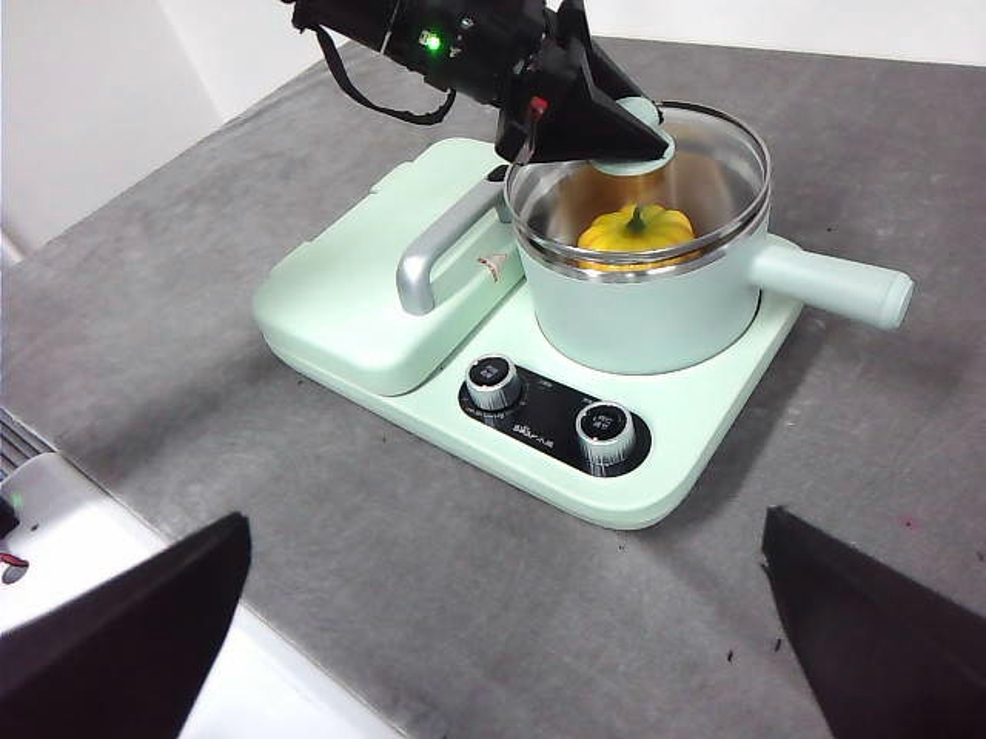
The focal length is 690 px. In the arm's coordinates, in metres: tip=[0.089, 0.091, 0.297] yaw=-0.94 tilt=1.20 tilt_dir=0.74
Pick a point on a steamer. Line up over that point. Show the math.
Steamer: pixel (647, 317)
Spot straight below the gripper: below the image
Error right in the image ≈ 0.041 m
Error up in the image ≈ 0.246 m
Image right, in the arm's axes = (cos(yaw), sin(yaw)) = (cos(-0.94), sin(-0.94)) = (0.590, -0.808)
Image up, in the arm's axes = (-sin(yaw), cos(yaw)) = (0.808, 0.590)
Move = error right · image right + error up · image up = 0.041 · (0.590, -0.808) + 0.246 · (0.808, 0.590) = (0.223, 0.112) m
Goal = tip + move = (0.089, 0.091) + (0.223, 0.112) = (0.312, 0.203) m
Length of the move = √(0.223² + 0.112²) = 0.250 m
Already lined up (within 0.02 m)? 0.250 ≥ 0.02, so no
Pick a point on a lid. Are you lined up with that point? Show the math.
Lid: pixel (703, 153)
Spot straight below the gripper: below the image
Error right in the image ≈ 0.095 m
Error up in the image ≈ 0.354 m
Image right, in the arm's axes = (cos(yaw), sin(yaw)) = (cos(-0.94), sin(-0.94)) = (0.590, -0.808)
Image up, in the arm's axes = (-sin(yaw), cos(yaw)) = (0.808, 0.590)
Move = error right · image right + error up · image up = 0.095 · (0.590, -0.808) + 0.354 · (0.808, 0.590) = (0.342, 0.132) m
Goal = tip + move = (0.089, 0.091) + (0.342, 0.132) = (0.431, 0.223) m
Length of the move = √(0.342² + 0.132²) = 0.367 m
Lined up (within 0.02 m)? 0.367 ≥ 0.02, so no
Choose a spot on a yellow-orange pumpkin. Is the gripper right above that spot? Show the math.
Yellow-orange pumpkin: pixel (635, 233)
Spot straight below the gripper: below the image
Error right in the image ≈ 0.044 m
Error up in the image ≈ 0.316 m
Image right, in the arm's axes = (cos(yaw), sin(yaw)) = (cos(-0.94), sin(-0.94)) = (0.590, -0.808)
Image up, in the arm's axes = (-sin(yaw), cos(yaw)) = (0.808, 0.590)
Move = error right · image right + error up · image up = 0.044 · (0.590, -0.808) + 0.316 · (0.808, 0.590) = (0.281, 0.151) m
Goal = tip + move = (0.089, 0.091) + (0.281, 0.151) = (0.370, 0.242) m
Length of the move = √(0.281² + 0.151²) = 0.319 m
Lined up (within 0.02 m)? 0.319 ≥ 0.02, so no
